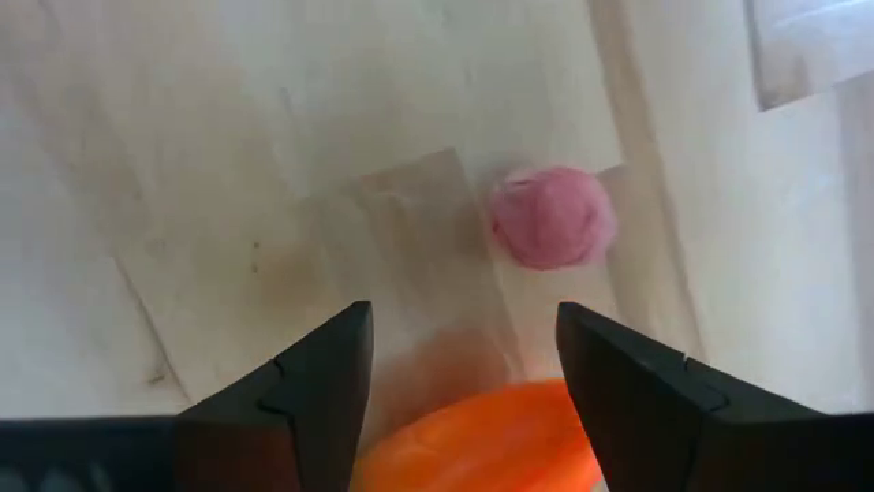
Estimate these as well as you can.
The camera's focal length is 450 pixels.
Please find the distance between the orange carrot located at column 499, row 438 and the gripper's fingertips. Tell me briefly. My estimate: 3.4 cm.
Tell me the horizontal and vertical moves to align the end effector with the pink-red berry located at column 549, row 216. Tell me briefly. It needs 1.6 cm to the right and 2.6 cm up.
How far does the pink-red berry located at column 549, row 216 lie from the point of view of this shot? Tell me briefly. Somewhere near 10.2 cm.
